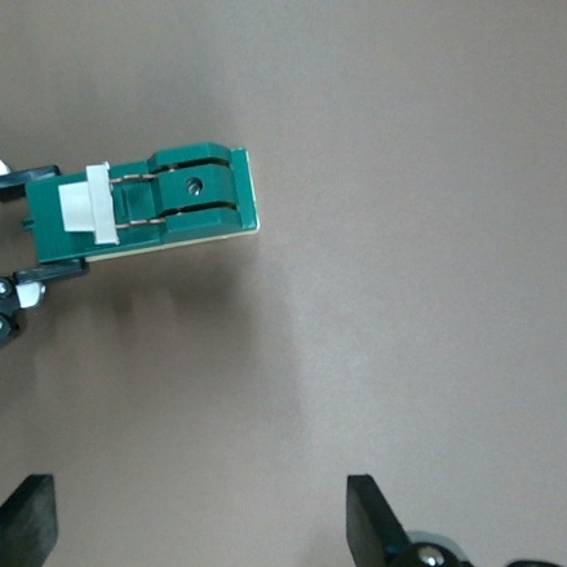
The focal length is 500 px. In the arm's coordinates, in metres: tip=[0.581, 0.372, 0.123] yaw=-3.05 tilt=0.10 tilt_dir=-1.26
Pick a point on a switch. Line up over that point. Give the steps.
Switch: at (187, 202)
Spot straight below the gripper: (219, 407)
Gap right in the picture ≈ -0.012 m
Gap up in the picture ≈ 0.113 m
Picture right, in the arm's axes = (cos(yaw), sin(yaw)) = (cos(-3.05), sin(-3.05)) = (-0.996, -0.091)
Picture up, in the arm's axes = (-sin(yaw), cos(yaw)) = (0.091, -0.996)
Move = gap right × picture right + gap up × picture up = -0.012 × (-0.996, -0.091) + 0.113 × (0.091, -0.996) = (0.022, -0.111) m
Target = tip + move = (0.581, 0.372) + (0.022, -0.111) = (0.603, 0.261) m
Length of the move = √(0.022² + (-0.111)²) = 0.113 m
Lined up to begin with (within 0.02 m)? 0.113 ≥ 0.02, so no
